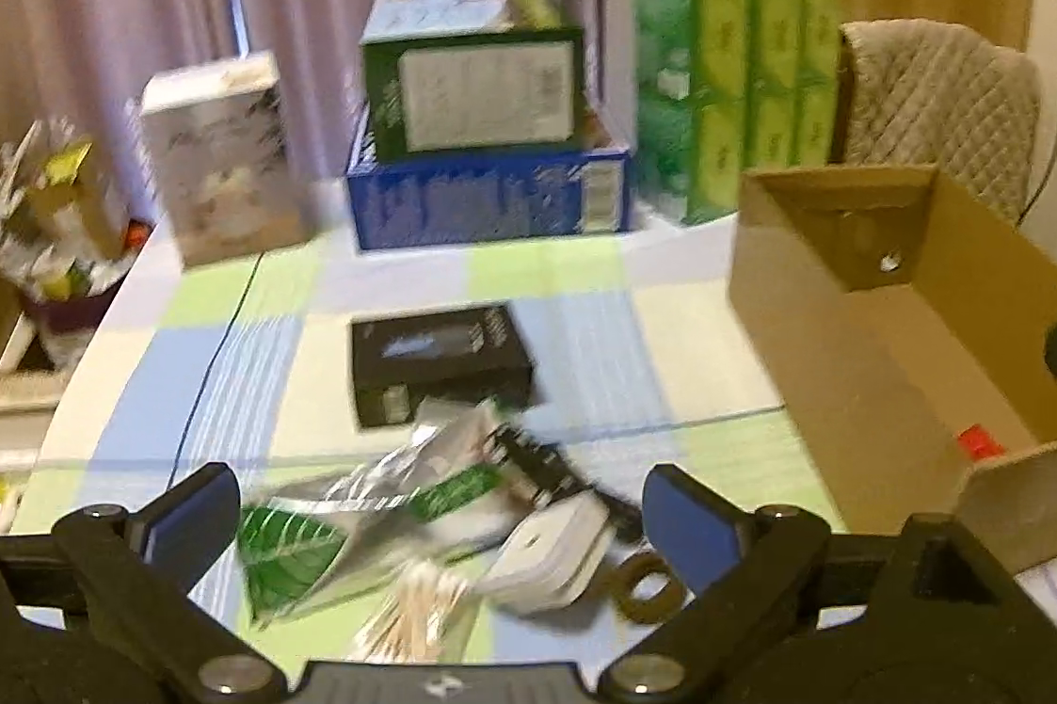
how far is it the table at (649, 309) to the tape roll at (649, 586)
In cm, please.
28.0
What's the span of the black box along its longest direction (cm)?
12.7
